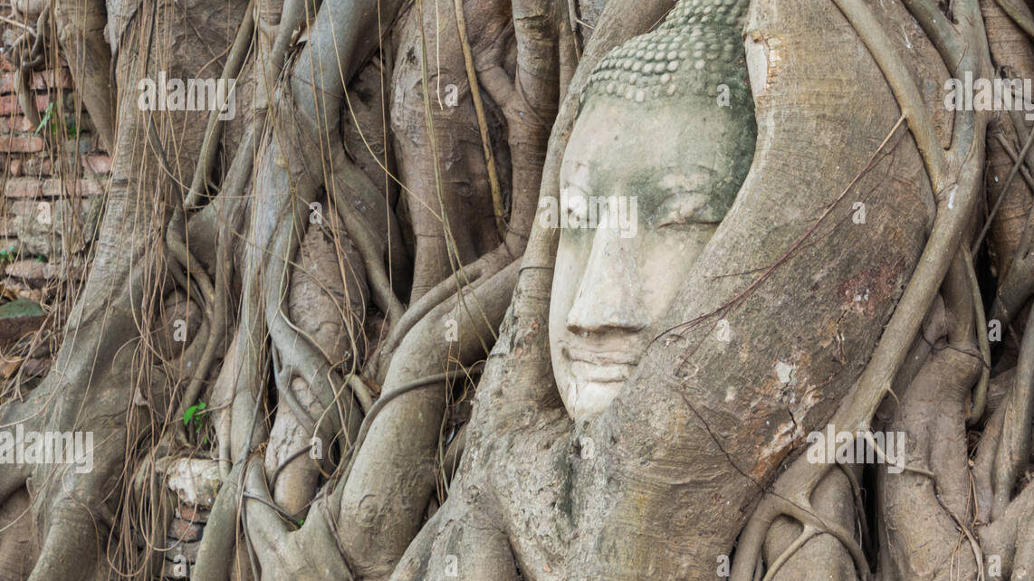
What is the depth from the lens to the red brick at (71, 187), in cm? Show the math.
Edge pixels: (41, 187), (102, 187)
Physical size parallel to the image plane ≈ 20.3 cm
Size in pixels = 102 − 41 = 61 px
Focal length ≈ 1250 px
Distance = focal length × physical size ÷ size in pixels = 1250 × 20.3 ÷ 61 = 416.0 cm
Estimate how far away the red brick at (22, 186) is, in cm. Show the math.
Edge pixels: (4, 188), (40, 187)
Physical size parallel to the image plane ≈ 12.6 cm
Size in pixels = √((40 − 4)² + (188 − 187)²) = 36 px
Distance = focal length × physical size ÷ size in pixels = 1250 × 12.6 ÷ 36 = 437.5 cm
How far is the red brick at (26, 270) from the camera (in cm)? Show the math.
Edge pixels: (5, 270), (53, 270)
Physical size parallel to the image plane ≈ 16.8 cm
Size in pixels = 53 − 5 = 48 px
Distance = focal length × physical size ÷ size in pixels = 1250 × 16.8 ÷ 48 = 437.5 cm
